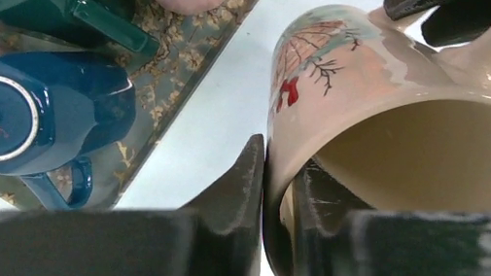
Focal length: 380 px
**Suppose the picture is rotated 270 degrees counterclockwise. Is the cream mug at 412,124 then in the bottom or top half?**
bottom

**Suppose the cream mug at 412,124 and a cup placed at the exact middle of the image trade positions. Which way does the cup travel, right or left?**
right

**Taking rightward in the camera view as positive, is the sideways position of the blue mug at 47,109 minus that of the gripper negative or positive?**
negative

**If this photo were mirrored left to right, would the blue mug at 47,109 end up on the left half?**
no

